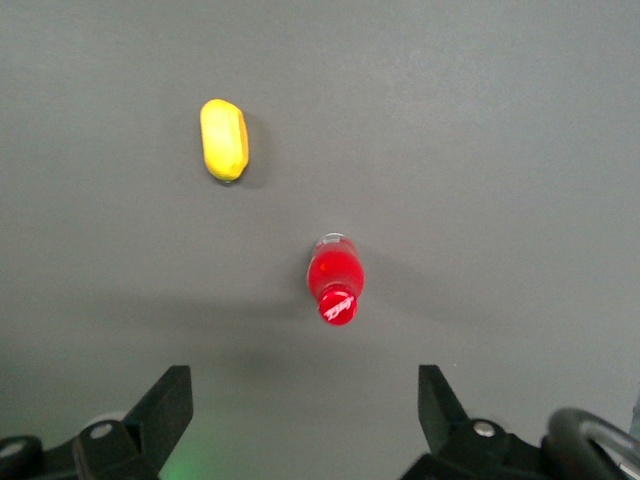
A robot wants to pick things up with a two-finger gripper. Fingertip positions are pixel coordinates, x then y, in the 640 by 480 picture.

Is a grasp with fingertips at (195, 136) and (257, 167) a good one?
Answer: Yes

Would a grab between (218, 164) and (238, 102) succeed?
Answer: No

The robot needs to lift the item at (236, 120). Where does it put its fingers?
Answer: [[200, 143], [257, 143]]

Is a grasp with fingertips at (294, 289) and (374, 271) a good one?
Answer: Yes

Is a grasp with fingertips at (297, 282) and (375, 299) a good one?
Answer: Yes

